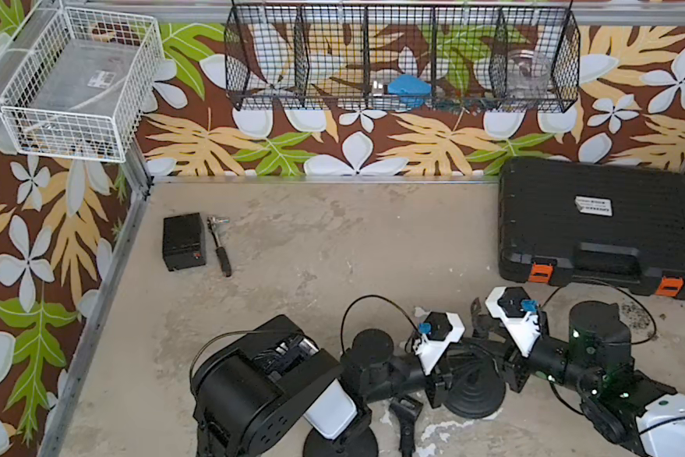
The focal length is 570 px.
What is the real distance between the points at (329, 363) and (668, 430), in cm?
35.5
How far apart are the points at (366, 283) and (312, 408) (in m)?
0.498
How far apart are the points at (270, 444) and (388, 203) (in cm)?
71.7
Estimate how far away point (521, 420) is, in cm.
90.4
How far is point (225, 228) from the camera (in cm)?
115.5
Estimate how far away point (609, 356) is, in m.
0.647
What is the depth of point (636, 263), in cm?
102.0
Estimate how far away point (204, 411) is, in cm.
55.5
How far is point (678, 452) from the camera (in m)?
0.585
